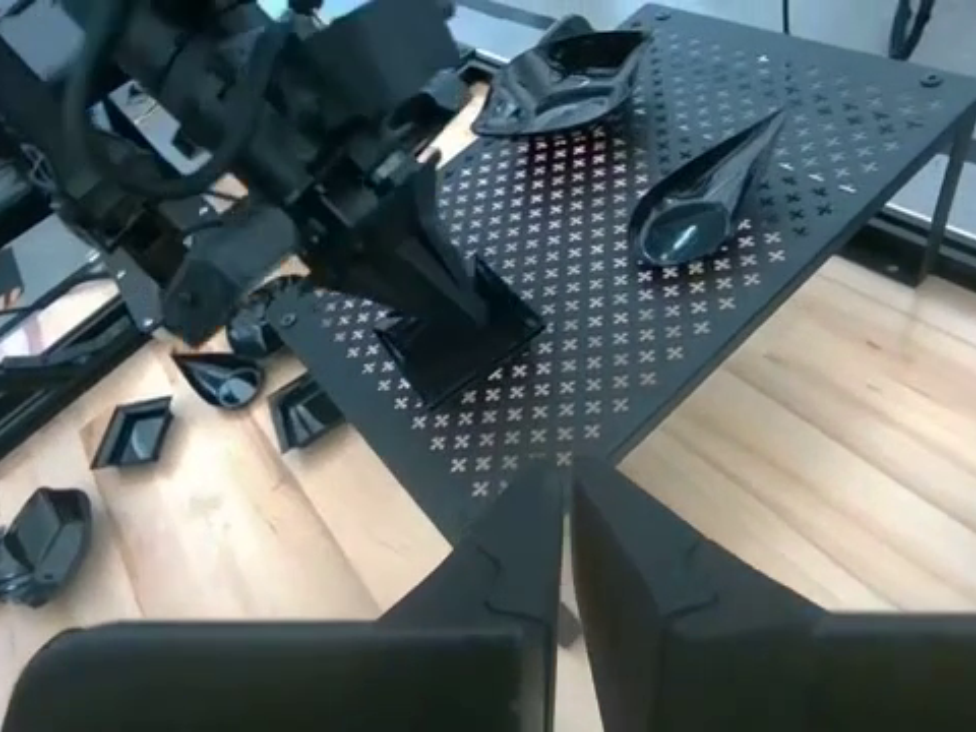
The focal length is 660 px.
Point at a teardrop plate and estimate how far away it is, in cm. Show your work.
Location: (702, 194)
Endpoints: (640, 263), (781, 123)
Span in pixels = sqrt((781 - 640)^2 + (263 - 123)^2) = 199 px
Physical span: about 9.1 cm
Distance = focal length * physical span / span in pixels = 660 * 9.1 / 199 = 30.2 cm
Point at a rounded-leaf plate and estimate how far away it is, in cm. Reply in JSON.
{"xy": [568, 74], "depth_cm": 37.1}
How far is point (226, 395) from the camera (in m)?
0.54
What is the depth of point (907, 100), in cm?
31.1
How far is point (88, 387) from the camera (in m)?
0.62
